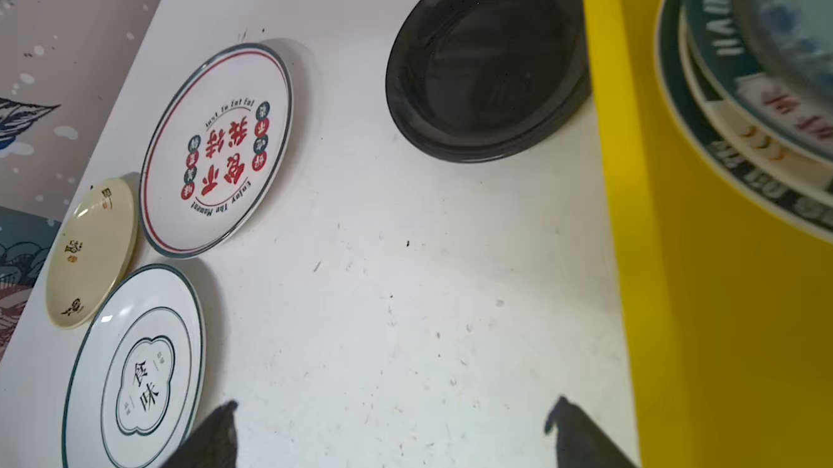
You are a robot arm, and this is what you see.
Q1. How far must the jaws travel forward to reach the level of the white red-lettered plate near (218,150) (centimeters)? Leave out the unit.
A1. 32.0

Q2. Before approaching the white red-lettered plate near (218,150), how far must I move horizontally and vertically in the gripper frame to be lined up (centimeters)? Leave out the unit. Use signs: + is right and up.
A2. -16.9, -7.0

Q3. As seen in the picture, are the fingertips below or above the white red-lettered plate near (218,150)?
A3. below

